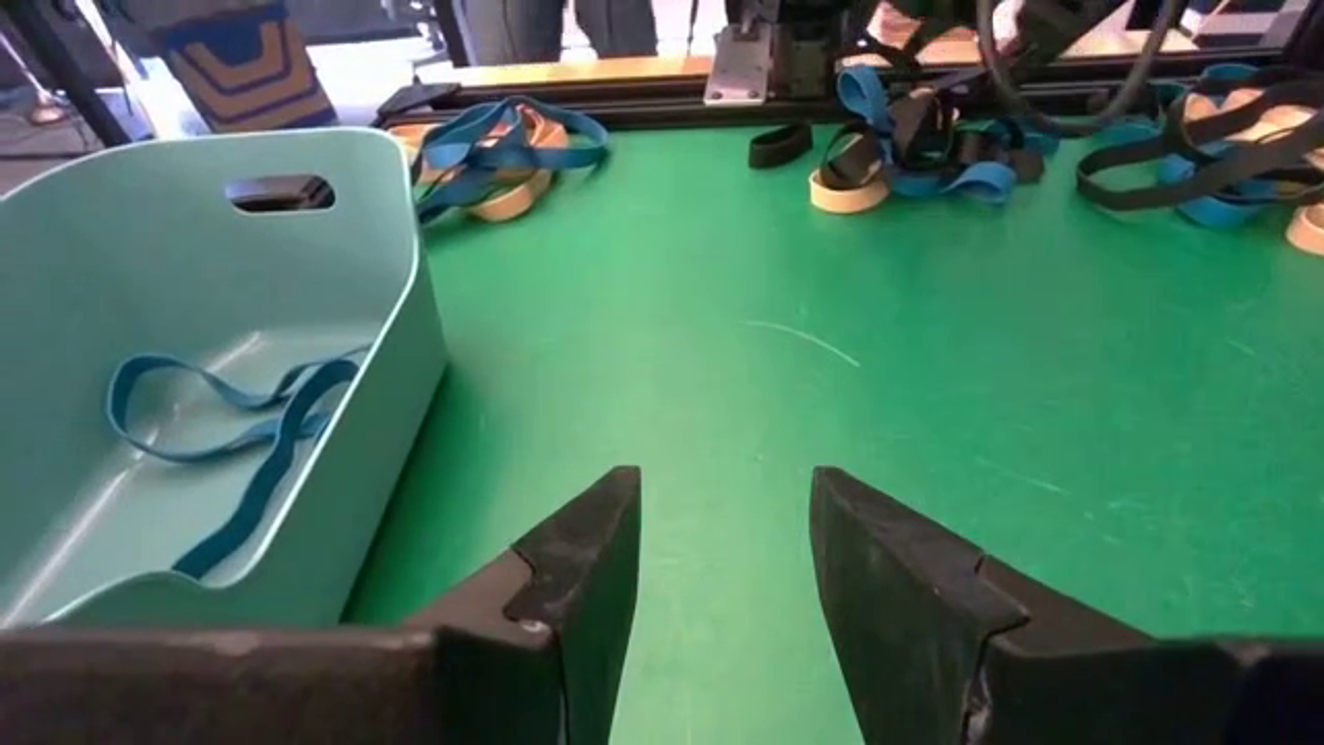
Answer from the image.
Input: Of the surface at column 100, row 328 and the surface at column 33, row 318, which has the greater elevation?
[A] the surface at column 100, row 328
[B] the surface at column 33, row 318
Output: [B] the surface at column 33, row 318
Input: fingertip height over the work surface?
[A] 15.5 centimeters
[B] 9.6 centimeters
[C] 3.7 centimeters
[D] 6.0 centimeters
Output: [A] 15.5 centimeters
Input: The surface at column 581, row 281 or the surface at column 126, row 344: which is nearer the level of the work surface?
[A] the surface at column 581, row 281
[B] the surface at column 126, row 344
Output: [A] the surface at column 581, row 281
